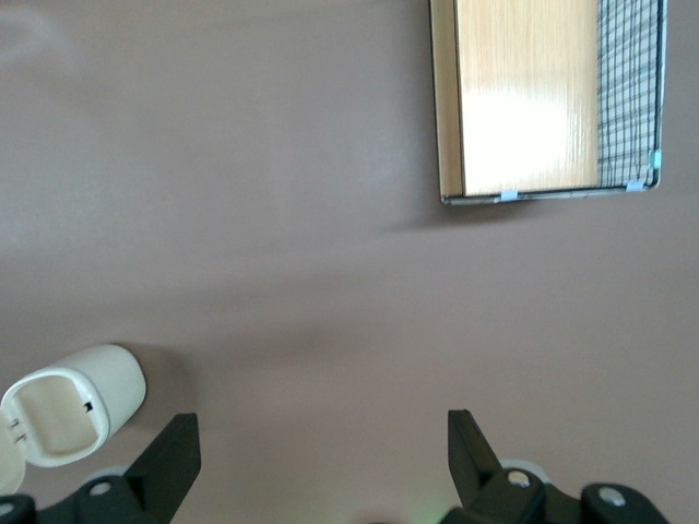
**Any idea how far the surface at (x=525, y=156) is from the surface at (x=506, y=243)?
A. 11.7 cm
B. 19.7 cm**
B. 19.7 cm

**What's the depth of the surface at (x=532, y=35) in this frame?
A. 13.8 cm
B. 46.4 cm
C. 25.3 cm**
B. 46.4 cm

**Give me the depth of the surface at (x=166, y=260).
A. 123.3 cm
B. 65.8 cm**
B. 65.8 cm

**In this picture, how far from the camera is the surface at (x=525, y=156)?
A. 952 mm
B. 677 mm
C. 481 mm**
C. 481 mm

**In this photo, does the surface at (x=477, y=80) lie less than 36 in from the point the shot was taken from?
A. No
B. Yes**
B. Yes

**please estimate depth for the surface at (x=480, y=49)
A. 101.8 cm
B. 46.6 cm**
B. 46.6 cm

